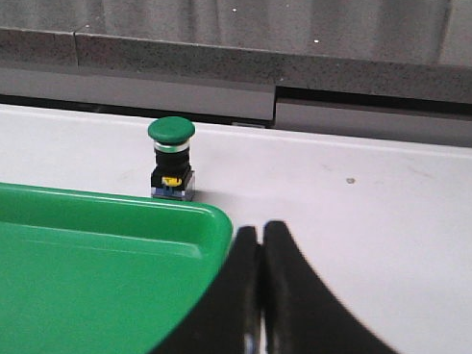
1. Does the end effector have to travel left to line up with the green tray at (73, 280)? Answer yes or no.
Yes.
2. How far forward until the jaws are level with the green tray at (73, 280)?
0.178 meters.
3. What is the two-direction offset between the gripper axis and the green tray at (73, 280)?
Left 0.133 meters, down 0.145 meters.
